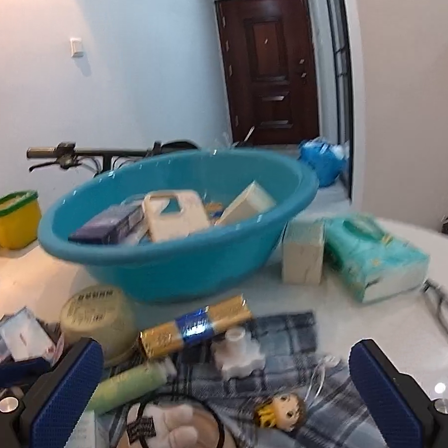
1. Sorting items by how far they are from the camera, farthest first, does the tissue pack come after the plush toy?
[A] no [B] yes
A
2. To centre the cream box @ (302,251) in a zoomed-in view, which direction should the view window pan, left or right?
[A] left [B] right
B
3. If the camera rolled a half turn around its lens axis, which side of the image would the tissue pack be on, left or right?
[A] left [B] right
A
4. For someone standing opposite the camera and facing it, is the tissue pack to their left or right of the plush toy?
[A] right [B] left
B
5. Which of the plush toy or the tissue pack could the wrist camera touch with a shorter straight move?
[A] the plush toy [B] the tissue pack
A
